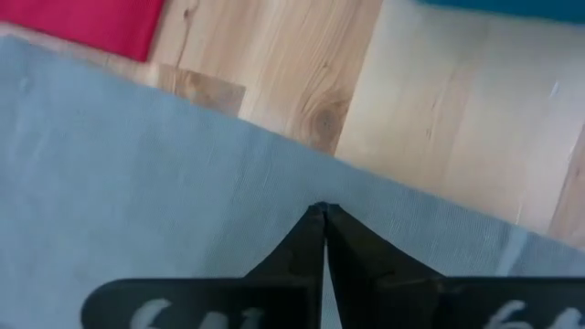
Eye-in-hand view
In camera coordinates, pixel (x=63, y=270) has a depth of 5.2 inches.
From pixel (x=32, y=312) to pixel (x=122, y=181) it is 2.8 inches.
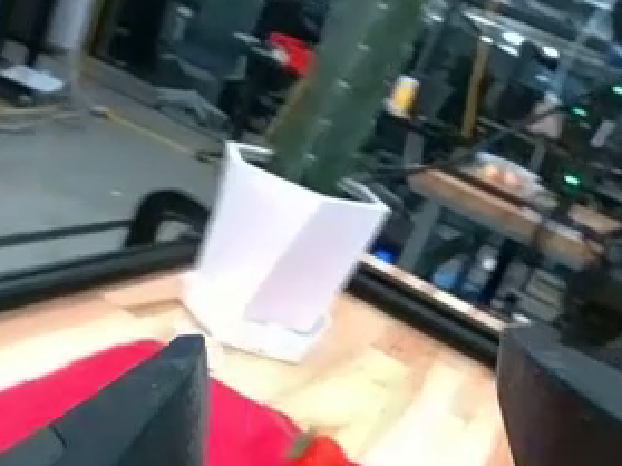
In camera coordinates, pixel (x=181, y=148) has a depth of 182.2 inches.
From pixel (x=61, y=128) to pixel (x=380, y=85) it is 149.9 inches.
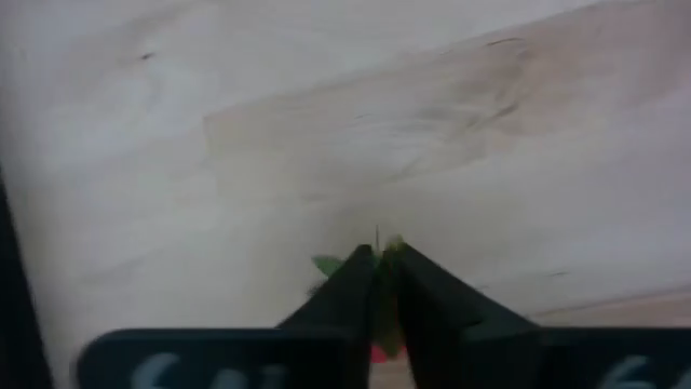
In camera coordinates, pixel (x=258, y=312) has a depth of 5.4 inches.
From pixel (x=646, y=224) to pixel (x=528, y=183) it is 1.7 inches.
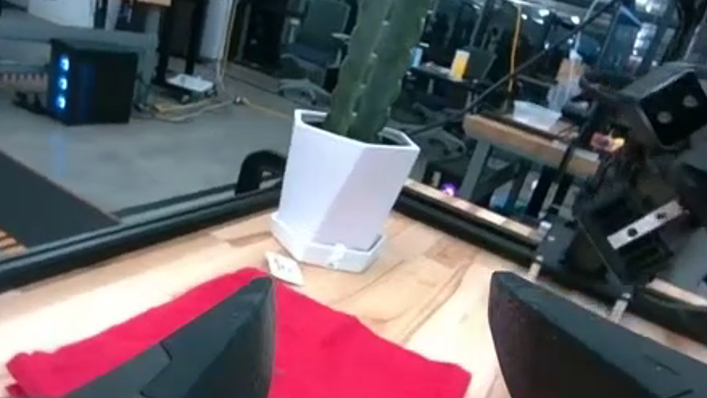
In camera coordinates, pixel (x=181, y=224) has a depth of 20.9 inches.
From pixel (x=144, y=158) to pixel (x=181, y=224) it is 102.2 inches.
